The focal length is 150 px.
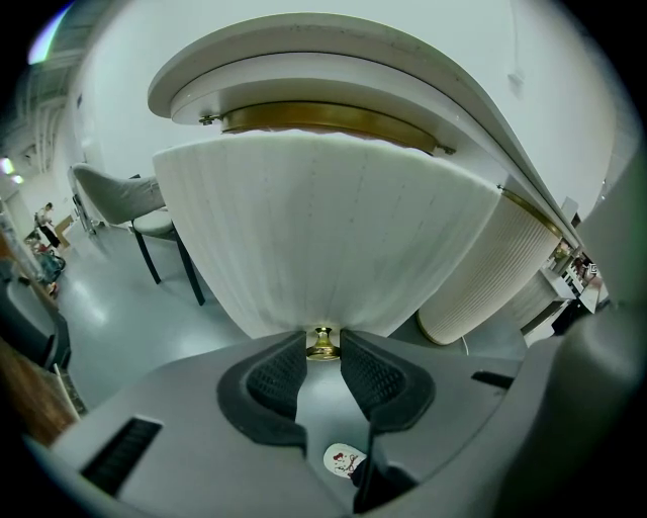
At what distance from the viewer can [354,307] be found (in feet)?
0.326

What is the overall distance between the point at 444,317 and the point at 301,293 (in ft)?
2.415

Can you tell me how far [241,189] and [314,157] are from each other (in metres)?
0.038

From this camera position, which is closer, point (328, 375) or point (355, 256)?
point (355, 256)

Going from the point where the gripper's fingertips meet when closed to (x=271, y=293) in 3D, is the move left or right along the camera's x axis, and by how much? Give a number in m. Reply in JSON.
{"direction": "left", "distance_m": 0.043}

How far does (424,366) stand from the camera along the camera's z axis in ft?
0.167

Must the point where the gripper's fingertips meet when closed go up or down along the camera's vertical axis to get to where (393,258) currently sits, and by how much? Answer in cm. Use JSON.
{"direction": "up", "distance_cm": 5.2}

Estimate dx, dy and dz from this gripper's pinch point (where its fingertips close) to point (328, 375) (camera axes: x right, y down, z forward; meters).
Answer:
(0.016, 0.443, 0.425)

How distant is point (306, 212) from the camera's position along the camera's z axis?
0.229 ft

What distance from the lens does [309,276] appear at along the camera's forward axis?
0.091m

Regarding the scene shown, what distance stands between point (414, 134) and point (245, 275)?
209 millimetres

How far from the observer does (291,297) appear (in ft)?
0.325

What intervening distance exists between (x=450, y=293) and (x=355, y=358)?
661 millimetres

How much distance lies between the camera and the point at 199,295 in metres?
0.680

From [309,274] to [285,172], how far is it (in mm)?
56

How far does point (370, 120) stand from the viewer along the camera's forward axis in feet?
0.360

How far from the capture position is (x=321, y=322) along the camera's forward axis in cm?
10.6

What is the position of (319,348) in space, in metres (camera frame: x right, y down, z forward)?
(-0.002, 0.069, 0.104)

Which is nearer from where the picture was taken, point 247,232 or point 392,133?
point 247,232

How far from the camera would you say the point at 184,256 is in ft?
1.801

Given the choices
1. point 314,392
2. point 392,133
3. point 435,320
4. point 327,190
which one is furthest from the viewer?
point 435,320

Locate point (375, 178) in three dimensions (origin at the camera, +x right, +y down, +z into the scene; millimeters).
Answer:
(22, -32, 58)

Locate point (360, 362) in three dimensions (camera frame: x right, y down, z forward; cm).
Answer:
(2.4, 6.8, 8.4)

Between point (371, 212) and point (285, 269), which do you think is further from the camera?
point (285, 269)

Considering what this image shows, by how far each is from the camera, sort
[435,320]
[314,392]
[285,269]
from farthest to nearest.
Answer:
[435,320]
[314,392]
[285,269]

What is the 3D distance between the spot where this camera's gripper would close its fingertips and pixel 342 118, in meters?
0.177

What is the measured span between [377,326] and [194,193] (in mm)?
154
